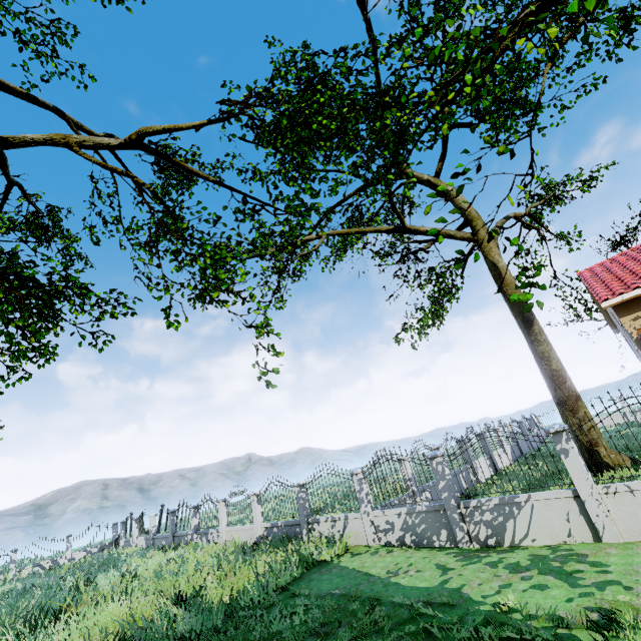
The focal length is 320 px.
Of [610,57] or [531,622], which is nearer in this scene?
[531,622]

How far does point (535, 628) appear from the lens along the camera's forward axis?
4.53 meters

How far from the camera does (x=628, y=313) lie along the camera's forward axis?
14.5m

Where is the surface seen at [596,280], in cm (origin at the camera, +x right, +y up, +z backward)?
(1478, 212, -1717)

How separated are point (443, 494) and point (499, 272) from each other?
458 inches

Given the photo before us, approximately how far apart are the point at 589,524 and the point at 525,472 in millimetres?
11613

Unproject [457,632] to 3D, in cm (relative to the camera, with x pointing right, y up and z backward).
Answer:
(208, -475, -488)

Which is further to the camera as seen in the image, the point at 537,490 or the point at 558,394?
the point at 558,394

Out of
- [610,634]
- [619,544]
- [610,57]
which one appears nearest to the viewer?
[610,634]

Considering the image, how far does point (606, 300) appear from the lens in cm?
1468

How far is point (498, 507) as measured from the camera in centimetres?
830

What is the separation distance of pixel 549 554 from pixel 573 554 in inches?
18.1

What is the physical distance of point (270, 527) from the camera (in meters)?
14.1

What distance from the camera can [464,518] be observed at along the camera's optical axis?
890 centimetres

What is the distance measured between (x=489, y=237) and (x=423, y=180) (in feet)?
57.1

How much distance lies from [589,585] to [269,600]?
6861 millimetres

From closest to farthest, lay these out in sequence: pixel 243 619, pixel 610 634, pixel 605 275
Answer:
pixel 610 634 < pixel 243 619 < pixel 605 275

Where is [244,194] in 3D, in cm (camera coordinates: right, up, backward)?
(-236, 392, -998)

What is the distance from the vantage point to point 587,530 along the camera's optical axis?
7.07m

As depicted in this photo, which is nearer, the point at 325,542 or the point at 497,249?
the point at 325,542

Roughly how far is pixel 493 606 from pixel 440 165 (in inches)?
798

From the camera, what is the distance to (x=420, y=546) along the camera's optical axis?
9539 mm

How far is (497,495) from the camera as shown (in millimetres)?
13242
